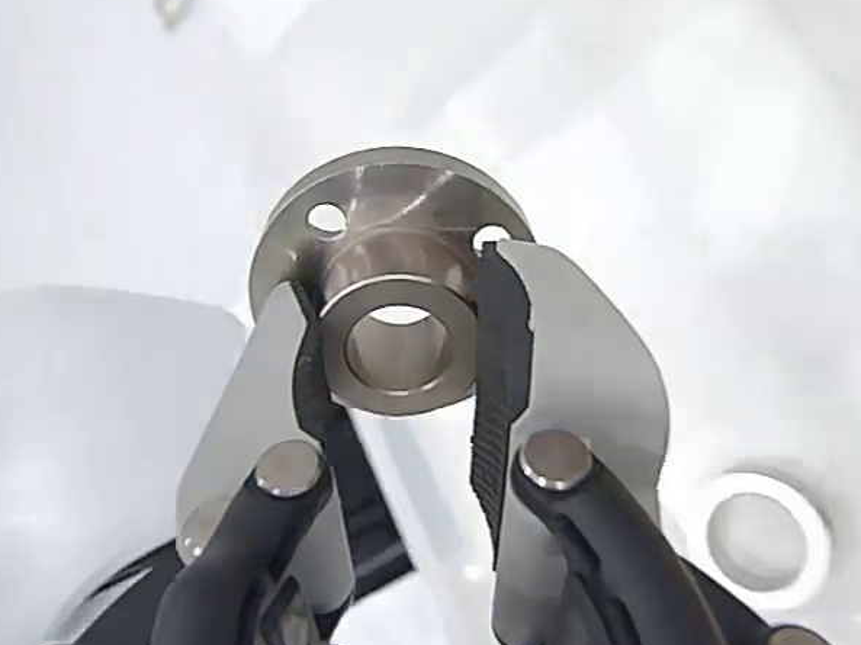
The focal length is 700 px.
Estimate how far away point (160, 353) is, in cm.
43.3
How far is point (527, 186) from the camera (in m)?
0.320
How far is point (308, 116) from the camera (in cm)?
40.8
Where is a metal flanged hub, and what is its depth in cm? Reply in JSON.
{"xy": [375, 233], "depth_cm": 11.9}
